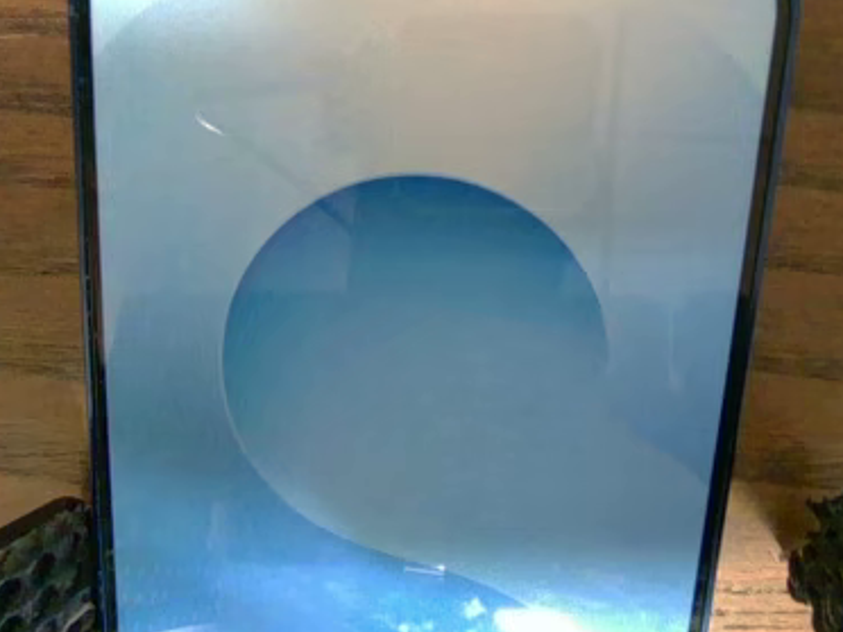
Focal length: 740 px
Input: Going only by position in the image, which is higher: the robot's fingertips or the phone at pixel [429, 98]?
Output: the phone at pixel [429, 98]
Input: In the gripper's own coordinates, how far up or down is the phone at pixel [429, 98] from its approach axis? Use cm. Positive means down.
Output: -5
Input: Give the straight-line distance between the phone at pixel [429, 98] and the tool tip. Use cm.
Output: 6
